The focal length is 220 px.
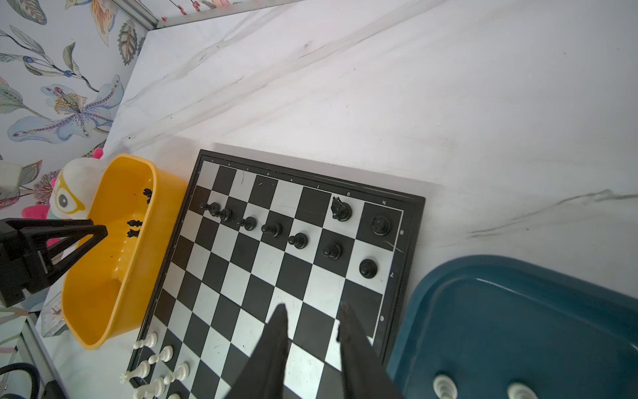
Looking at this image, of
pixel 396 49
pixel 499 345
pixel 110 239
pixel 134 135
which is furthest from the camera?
pixel 134 135

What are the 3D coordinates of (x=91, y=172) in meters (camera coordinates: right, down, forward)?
(-0.408, -0.028, 0.415)

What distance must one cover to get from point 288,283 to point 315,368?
7.4 cm

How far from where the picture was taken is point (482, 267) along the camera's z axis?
13.7cm

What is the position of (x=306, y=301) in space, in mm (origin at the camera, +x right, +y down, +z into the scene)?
(-4, 105, 223)

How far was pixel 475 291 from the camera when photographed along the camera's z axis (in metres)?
0.180

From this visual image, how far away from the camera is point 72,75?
0.515 metres

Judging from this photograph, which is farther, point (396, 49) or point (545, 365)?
point (396, 49)

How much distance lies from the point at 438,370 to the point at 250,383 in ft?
0.635

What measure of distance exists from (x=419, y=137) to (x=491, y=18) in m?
0.131

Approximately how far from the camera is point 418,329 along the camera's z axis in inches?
7.42

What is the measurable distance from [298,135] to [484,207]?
0.699 ft

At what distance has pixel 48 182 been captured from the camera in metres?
0.520

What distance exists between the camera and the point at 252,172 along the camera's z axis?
0.289 m

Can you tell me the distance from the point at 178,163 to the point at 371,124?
33.5 cm

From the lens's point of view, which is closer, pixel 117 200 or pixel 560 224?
pixel 560 224

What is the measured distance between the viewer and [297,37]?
336 millimetres

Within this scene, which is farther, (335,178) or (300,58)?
(300,58)

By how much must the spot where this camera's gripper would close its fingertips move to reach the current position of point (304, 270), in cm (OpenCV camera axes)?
(-0.5, 2.8, 13.6)

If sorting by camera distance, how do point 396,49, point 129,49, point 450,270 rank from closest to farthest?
point 450,270, point 396,49, point 129,49

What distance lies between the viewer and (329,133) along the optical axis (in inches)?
10.88

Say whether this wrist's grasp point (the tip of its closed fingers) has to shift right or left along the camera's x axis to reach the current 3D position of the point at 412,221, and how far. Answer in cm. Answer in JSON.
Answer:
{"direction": "right", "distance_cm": 9.0}

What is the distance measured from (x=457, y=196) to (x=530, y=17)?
17.3 centimetres

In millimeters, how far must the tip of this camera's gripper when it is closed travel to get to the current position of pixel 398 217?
137

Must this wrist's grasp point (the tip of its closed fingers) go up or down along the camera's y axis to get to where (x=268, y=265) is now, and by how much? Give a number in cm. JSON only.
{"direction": "down", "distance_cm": 3.0}

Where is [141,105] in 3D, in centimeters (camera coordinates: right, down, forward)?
(-38.2, -17.6, 50.3)

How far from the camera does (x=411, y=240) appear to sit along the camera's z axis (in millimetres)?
193
